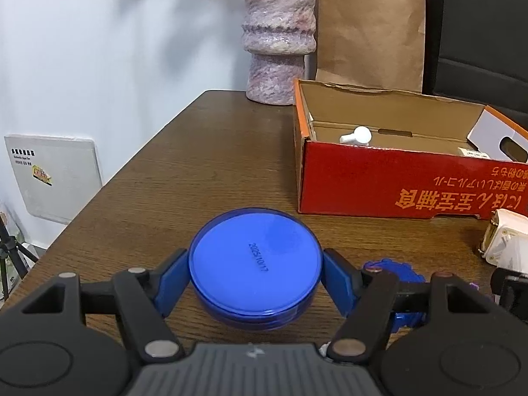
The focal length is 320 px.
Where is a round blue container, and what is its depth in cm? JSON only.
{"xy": [254, 261], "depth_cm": 14.0}
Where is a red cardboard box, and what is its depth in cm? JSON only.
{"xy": [414, 172], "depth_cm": 24.3}
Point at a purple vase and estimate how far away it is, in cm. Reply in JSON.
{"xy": [278, 27], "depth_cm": 47.1}
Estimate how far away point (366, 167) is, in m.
0.245
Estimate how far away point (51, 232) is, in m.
1.014
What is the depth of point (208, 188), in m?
0.312
